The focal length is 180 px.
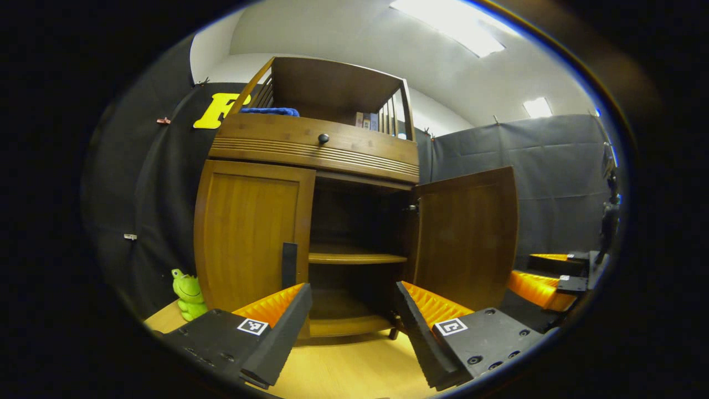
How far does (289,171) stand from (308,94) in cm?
65.3

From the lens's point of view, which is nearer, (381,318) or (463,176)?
(463,176)

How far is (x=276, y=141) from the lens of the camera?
0.373 meters

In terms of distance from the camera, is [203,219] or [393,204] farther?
[393,204]

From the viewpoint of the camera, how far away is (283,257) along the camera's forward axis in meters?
0.327

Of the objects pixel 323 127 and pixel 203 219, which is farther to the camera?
pixel 323 127

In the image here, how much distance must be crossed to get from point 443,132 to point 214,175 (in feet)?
7.260

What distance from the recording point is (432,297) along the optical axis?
0.336ft

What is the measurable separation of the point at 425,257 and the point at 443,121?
86.76 inches

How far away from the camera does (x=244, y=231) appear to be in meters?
0.323

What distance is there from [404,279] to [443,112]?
244.9cm

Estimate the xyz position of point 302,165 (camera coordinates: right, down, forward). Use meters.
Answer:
(-0.117, -0.094, 0.394)

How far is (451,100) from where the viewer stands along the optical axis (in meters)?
1.811

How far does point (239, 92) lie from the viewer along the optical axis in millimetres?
725

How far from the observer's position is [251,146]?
352 mm

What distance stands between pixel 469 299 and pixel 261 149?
591 millimetres

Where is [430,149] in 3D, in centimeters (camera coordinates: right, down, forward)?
(63.8, -48.5, 130.0)

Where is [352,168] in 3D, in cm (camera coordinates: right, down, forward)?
(-0.1, -8.9, 41.9)

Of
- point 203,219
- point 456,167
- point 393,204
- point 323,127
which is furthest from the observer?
point 456,167

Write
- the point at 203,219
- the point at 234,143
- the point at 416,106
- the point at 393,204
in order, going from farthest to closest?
the point at 416,106 → the point at 393,204 → the point at 234,143 → the point at 203,219

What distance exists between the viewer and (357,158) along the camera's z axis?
0.429 m

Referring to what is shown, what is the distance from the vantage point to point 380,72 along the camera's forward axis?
0.574m

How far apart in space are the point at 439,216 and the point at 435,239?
0.062 meters
